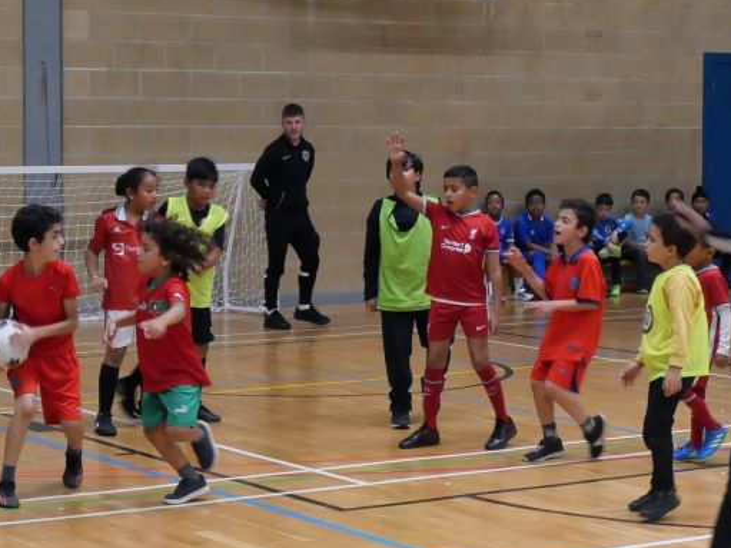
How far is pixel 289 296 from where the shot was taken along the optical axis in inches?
1075

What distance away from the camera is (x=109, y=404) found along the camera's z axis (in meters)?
15.2

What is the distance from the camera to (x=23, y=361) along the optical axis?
39.2ft

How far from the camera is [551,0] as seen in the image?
97.7 ft

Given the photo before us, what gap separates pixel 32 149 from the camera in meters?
25.0

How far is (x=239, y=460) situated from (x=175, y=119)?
12.5 m

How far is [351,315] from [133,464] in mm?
12521

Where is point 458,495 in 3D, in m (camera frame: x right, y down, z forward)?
(0.44, 1.05, 12.58)

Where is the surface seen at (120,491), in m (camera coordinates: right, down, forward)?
(-1.17, 1.04, 12.66)

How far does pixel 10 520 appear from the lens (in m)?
11.6

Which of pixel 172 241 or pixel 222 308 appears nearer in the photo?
pixel 172 241

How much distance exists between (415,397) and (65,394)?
5.89m

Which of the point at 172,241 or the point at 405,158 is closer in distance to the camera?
the point at 172,241

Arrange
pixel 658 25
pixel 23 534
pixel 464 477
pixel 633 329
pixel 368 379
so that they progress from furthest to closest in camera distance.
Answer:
pixel 658 25, pixel 633 329, pixel 368 379, pixel 464 477, pixel 23 534

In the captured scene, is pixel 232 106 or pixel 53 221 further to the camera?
pixel 232 106

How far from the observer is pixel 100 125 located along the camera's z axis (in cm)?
2559

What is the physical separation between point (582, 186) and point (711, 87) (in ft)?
8.27

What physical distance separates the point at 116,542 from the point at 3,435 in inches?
173

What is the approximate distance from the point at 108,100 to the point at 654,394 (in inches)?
576

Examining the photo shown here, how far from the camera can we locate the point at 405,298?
15.7 m

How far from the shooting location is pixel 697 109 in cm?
3193

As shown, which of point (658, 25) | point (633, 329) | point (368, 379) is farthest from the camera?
point (658, 25)

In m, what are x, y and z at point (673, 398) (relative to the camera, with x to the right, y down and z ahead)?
(1.35, 0.54, 11.65)
